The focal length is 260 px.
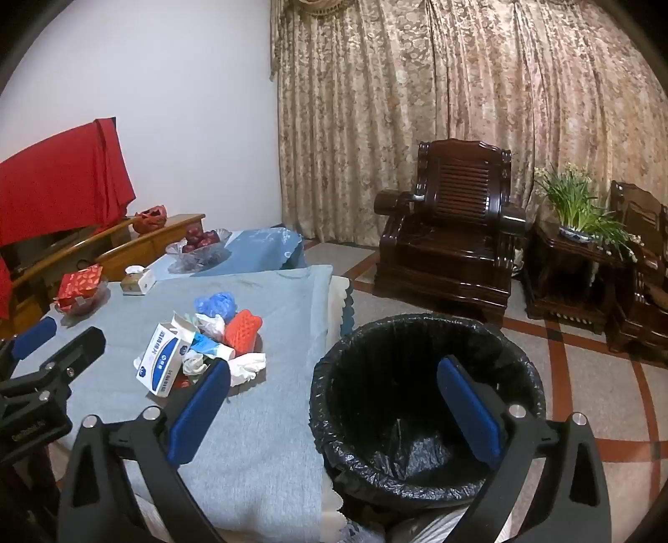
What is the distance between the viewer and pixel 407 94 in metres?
1.591

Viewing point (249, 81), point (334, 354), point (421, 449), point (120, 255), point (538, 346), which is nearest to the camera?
point (334, 354)

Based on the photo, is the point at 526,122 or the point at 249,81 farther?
the point at 249,81

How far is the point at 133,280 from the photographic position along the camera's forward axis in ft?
2.130

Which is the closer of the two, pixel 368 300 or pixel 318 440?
pixel 318 440

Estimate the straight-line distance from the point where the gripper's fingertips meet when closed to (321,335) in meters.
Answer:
0.319

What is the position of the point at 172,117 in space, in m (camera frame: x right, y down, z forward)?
(-1.278, -1.317, 1.395)

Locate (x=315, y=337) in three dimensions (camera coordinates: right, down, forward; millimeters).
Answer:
(-32, 90, 430)

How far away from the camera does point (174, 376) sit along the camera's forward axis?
322 mm

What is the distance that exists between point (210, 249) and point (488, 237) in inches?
63.12

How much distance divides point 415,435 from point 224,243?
2.753 feet

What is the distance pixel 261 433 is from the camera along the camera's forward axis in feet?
0.938

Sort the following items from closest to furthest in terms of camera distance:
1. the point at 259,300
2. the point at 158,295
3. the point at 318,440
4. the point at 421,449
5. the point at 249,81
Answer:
the point at 318,440 < the point at 421,449 < the point at 259,300 < the point at 158,295 < the point at 249,81

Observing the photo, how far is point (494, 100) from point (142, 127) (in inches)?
102.77

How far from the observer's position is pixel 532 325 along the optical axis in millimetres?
1146

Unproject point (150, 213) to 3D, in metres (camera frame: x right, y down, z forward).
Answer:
(-1.191, -0.461, 1.308)

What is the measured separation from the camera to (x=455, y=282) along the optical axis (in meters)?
1.253

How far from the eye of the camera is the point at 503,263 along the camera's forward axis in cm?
106.7

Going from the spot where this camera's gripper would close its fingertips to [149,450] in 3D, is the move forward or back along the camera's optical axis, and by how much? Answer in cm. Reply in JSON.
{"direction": "back", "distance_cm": 8.2}

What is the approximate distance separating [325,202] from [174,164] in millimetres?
1485

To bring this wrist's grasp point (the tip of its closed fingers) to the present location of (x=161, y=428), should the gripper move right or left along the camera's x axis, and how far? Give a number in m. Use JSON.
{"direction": "left", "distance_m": 0.057}

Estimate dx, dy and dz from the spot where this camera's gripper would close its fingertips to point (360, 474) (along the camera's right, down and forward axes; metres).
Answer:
(0.026, 0.158, 0.081)

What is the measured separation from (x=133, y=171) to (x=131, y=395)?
176.0 centimetres

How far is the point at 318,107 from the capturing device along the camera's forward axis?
2.048 metres

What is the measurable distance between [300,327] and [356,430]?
21.9cm

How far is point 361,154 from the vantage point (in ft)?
6.876

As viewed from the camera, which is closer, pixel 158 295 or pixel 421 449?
pixel 421 449
